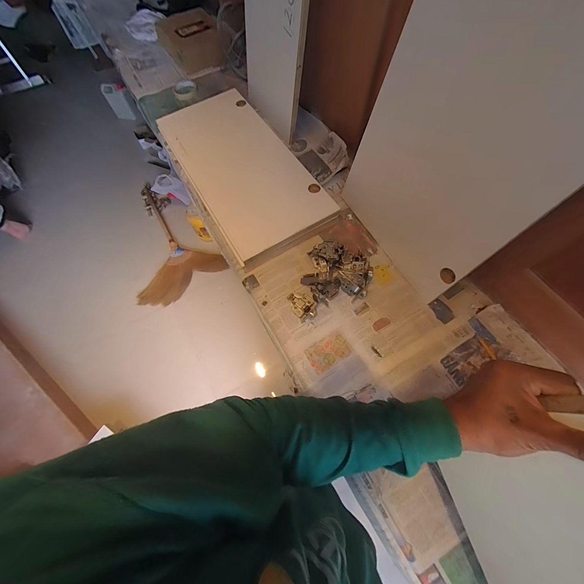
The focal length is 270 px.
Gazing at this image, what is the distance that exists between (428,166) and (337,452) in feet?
1.82

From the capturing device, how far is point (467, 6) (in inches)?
16.86

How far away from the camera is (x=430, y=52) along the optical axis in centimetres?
46.8

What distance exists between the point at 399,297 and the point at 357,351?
171 mm

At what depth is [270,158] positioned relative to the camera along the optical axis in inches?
33.12

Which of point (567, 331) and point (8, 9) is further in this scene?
point (8, 9)

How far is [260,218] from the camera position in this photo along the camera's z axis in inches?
35.74

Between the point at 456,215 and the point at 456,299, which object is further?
the point at 456,299

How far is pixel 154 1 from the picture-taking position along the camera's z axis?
1.17 meters

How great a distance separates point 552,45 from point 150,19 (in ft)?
4.77

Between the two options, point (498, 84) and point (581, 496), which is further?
point (498, 84)

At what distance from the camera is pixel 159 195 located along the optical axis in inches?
67.82

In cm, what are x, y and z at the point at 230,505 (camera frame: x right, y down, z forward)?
(-4.0, 13.9, 17.6)

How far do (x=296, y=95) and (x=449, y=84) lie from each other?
413 mm

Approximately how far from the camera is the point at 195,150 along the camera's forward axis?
0.82 m

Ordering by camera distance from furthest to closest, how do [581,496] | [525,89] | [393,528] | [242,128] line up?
[242,128]
[393,528]
[525,89]
[581,496]

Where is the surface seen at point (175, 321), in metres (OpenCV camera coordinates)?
(-0.689, 0.174, 1.599)

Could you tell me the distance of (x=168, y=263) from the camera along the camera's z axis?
1.58 meters

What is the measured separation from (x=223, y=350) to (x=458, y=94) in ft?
5.41

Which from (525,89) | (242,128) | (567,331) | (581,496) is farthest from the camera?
(242,128)

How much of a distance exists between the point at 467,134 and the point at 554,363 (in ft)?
1.65

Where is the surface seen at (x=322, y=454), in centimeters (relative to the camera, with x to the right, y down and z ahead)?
(3.2, 17.2, 28.7)

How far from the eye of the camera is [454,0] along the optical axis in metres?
0.43
